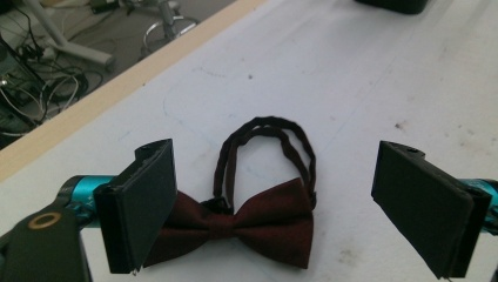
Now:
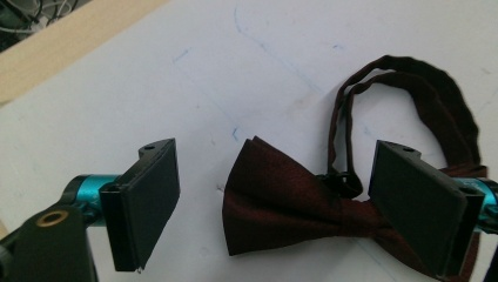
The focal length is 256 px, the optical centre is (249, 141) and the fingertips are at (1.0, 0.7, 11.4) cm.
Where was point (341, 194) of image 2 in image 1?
[213, 211]
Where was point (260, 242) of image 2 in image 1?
[162, 252]
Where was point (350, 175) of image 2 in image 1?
[221, 198]
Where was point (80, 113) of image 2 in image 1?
[49, 184]
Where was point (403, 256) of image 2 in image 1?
[267, 251]
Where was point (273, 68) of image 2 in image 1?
[186, 136]
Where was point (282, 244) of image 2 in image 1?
[181, 253]
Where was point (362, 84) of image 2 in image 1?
[242, 137]
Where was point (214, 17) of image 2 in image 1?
[149, 107]
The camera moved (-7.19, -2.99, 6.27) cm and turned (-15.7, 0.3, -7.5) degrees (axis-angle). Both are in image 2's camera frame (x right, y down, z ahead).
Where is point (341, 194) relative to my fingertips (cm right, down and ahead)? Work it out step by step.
In image 1: (213, 211)
Lens distortion: small
With the camera's turn undone = (213, 211) rotated by (15.7, -0.3, 7.5) degrees = (209, 134)
Parallax in x = 209 − 341 = -132 px
Pixels from centre = 209 − 249 = -40 px
Depth = (focal length × move right − pixels from centre × move ahead) ÷ parallax = (256 × (-7.19) − (-40) × 6.27) ÷ (-132) = (-1840.64 − (-250.8)) ÷ (-132) = -1589.84 ÷ (-132) = 12.0 cm
Right of the camera = (x − centre x) × depth ÷ focal length = (341 − 249) × 12.0 ÷ 256 = 4.3 cm
Down from the camera = (y − centre y) × depth ÷ focal length = (194 − 141) × 12.0 ÷ 256 = 2.5 cm
Offset = (right, down, depth) − fingertips = (4.3, 2.5, 12.0) − (1.0, 0.7, 11.4) = (3.3, 1.8, 0.6) cm
Between the fingers? no
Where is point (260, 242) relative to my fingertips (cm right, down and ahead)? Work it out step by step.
In image 1: (162, 252)
Lens distortion: small
With the camera's turn undone = (162, 252) rotated by (15.7, -0.3, 7.5) degrees = (158, 165)
Parallax in x = 158 − 260 = -102 px
Pixels from centre = 158 − 249 = -91 px
Depth = (focal length × move right − pixels from centre × move ahead) ÷ parallax = (256 × (-7.19) − (-91) × 6.27) ÷ (-102) = (-1840.64 − (-570.57)) ÷ (-102) = -1270.07 ÷ (-102) = 12.5 cm
Right of the camera = (x − centre x) × depth ÷ focal length = (260 − 249) × 12.5 ÷ 256 = 0.5 cm
Down from the camera = (y − centre y) × depth ÷ focal length = (242 − 141) × 12.5 ÷ 256 = 4.9 cm
Offset = (right, down, depth) − fingertips = (0.5, 4.9, 12.5) − (1.0, 0.7, 11.4) = (-0.5, 4.2, 1.1) cm
Between the fingers? no
